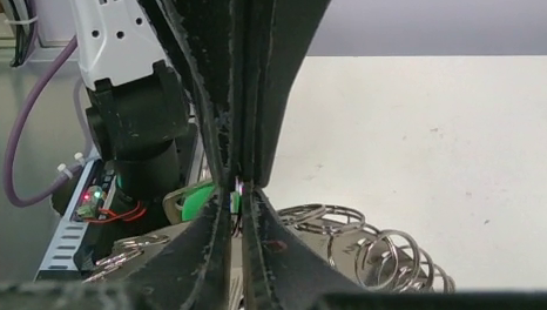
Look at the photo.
lens-to-spot at x=236, y=85 distance - 4.8 inches.
larger camera distance the spot at x=427, y=248 or the spot at x=39, y=150 - The spot at x=39, y=150.
less depth (the spot at x=490, y=103 vs the spot at x=440, y=31) - The spot at x=490, y=103.
the spot at x=437, y=213 depth (from camera) - 19.0 inches.
